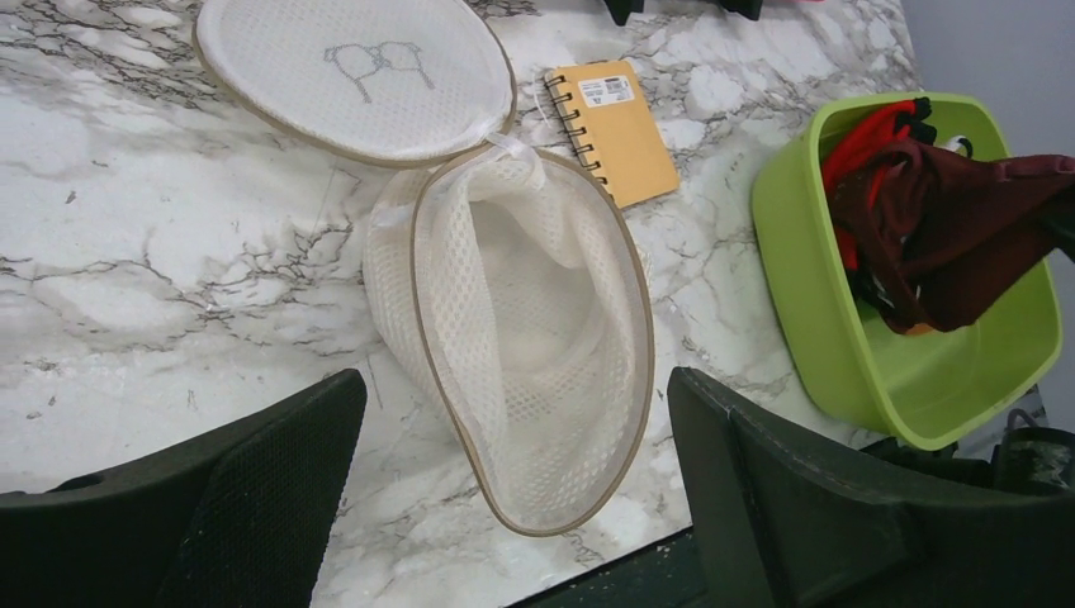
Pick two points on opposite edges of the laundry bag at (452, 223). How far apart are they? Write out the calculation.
Physical size: about 11.8 cm
Opposite edges: (364, 281), (557, 156)
Size in pixels = sqrt((557 - 364)^2 + (281 - 156)^2) = 230 px
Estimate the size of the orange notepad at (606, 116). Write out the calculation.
Physical size: about 10.4 cm
Opposite edges: (584, 65), (642, 200)
Size in pixels = sqrt((642 - 584)^2 + (200 - 65)^2) = 147 px
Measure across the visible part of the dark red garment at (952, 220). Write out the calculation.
Physical size: about 13.8 cm
Opposite edges: (952, 152), (952, 329)
Size in pixels = 329 - 152 = 177 px
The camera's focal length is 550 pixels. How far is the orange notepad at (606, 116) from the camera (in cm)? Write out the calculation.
Distance from the camera = focal length * physical size / size in pixels = 550 * 10.4 / 147 = 38.9 cm
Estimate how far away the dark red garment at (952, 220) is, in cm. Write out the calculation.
Distance from the camera = focal length * physical size / size in pixels = 550 * 13.8 / 177 = 42.9 cm
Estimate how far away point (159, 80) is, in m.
0.266
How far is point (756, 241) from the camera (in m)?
0.464
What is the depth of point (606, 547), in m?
0.343
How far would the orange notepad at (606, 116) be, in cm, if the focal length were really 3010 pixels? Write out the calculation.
Distance from the camera = focal length * physical size / size in pixels = 3010 * 10.4 / 147 = 213.0 cm
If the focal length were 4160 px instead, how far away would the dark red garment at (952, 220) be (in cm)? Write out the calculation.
Distance from the camera = focal length * physical size / size in pixels = 4160 * 13.8 / 177 = 324.3 cm
